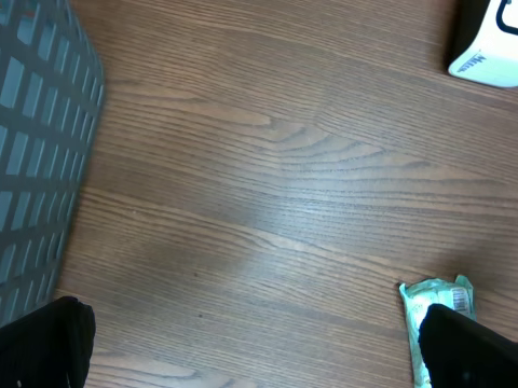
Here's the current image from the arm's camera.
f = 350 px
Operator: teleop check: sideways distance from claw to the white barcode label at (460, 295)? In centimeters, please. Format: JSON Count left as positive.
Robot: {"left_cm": -22.4}
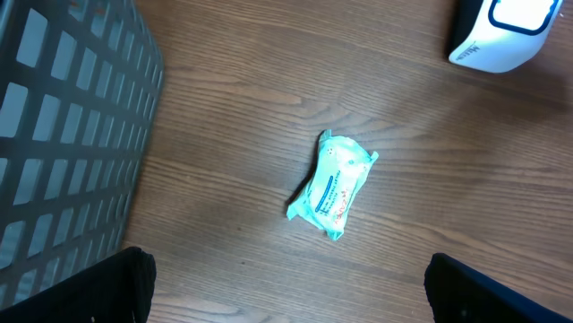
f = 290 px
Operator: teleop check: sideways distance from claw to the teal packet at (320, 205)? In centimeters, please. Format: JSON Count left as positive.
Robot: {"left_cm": -4.0}
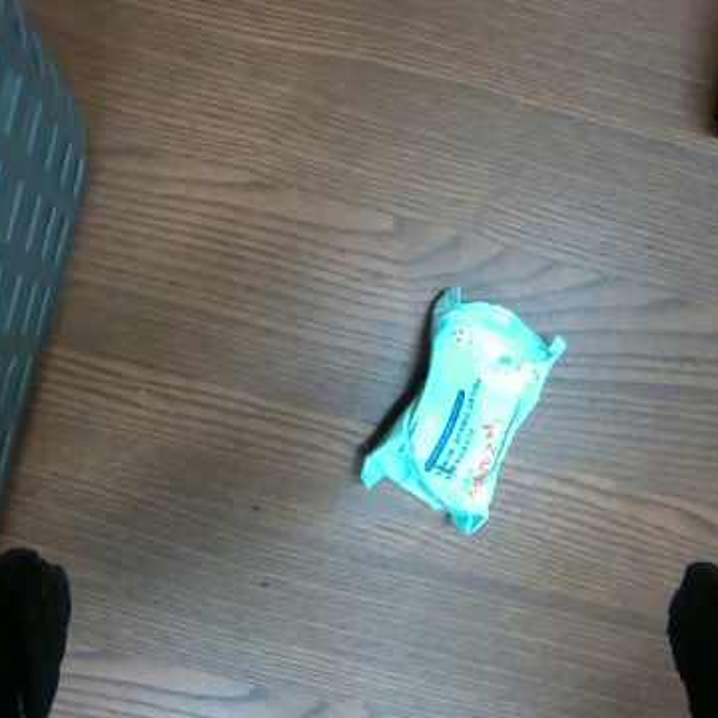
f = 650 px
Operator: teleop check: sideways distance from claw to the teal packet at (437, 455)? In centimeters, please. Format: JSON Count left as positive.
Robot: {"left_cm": -4.0}
